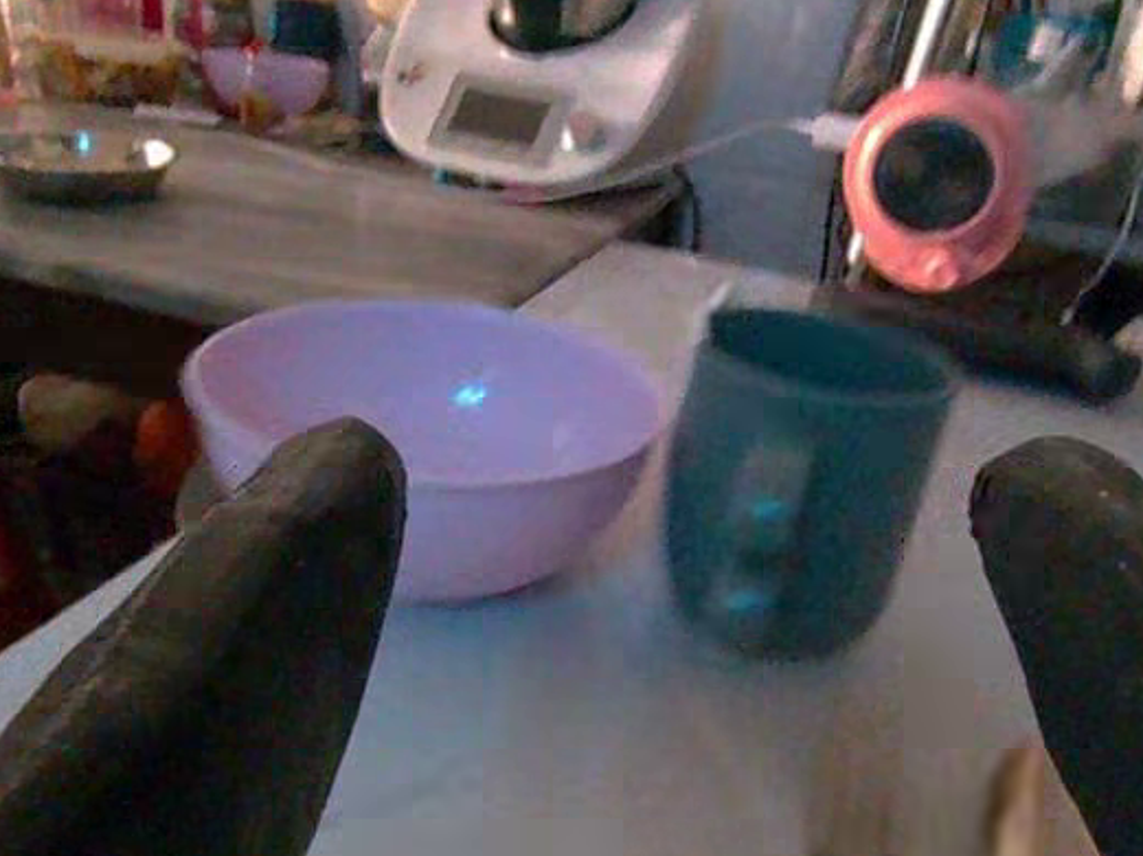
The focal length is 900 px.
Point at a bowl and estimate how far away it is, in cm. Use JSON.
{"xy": [288, 80], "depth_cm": 96.4}
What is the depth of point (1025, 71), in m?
0.700
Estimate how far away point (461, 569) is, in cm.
22.6
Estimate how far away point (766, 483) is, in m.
0.223
